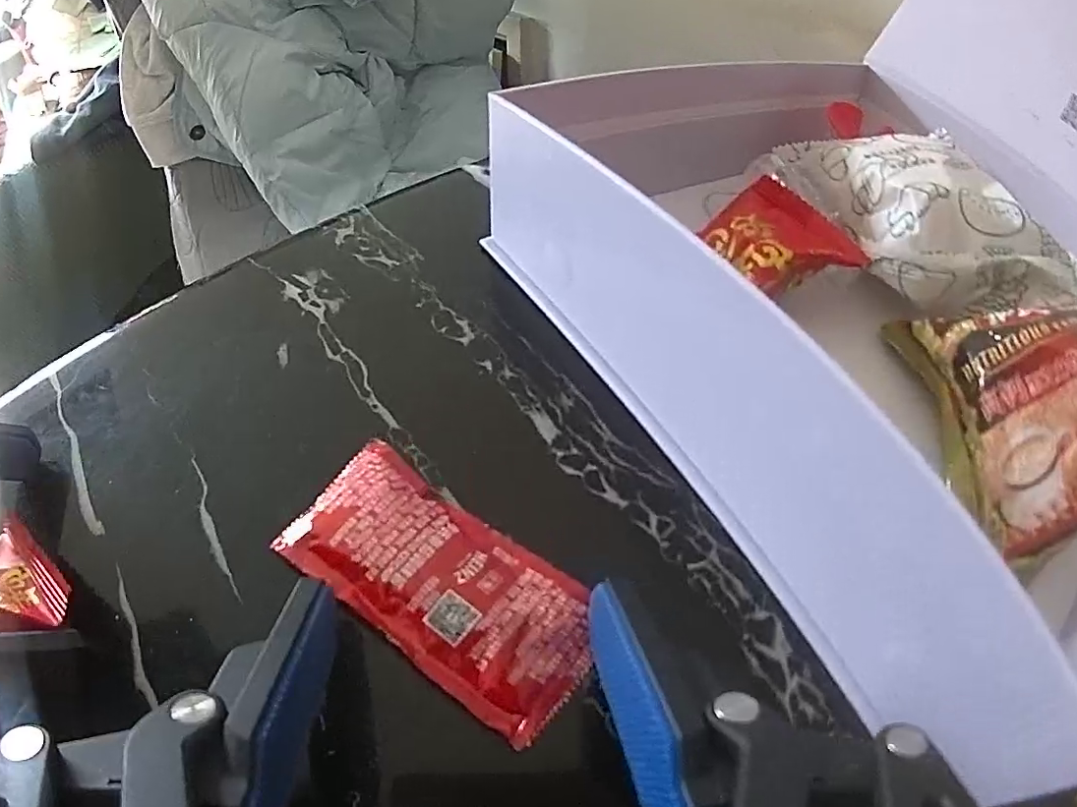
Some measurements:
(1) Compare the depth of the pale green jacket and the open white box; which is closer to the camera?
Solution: open white box
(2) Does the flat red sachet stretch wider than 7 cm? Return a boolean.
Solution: False
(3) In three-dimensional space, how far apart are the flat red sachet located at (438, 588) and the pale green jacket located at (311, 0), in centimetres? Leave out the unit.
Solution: 67.4
